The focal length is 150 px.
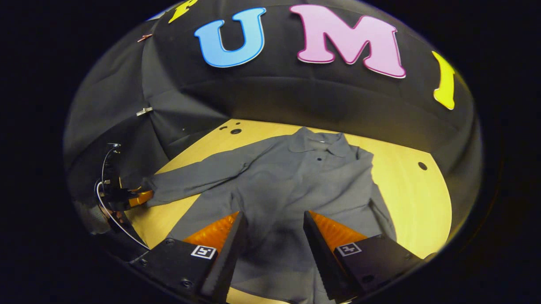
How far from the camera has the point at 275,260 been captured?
0.602 feet

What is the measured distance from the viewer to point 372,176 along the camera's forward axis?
0.338 metres

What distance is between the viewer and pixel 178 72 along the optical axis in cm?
56.3

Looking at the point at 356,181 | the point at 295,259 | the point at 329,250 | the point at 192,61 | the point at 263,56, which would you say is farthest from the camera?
the point at 192,61

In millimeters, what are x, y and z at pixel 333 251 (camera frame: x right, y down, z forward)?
(41, 74, 63)

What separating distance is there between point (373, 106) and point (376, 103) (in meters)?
0.021

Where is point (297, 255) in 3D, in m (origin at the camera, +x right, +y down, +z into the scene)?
(0.049, 0.212, 0.186)

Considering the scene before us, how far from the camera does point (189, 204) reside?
12.58 inches

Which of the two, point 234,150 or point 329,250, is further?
point 234,150

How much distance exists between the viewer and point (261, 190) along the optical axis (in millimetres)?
321

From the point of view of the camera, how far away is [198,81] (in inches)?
23.53

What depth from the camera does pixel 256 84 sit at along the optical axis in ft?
1.722

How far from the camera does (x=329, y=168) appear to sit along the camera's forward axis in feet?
1.279

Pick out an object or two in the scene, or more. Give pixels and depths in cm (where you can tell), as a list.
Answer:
- wooden worktop (418, 199)
- grey shirt (295, 182): 34.8 cm

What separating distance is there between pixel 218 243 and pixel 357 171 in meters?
0.385

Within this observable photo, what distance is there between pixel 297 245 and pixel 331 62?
1.855ft

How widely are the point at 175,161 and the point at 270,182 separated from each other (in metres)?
0.451

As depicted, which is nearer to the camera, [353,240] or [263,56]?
[353,240]
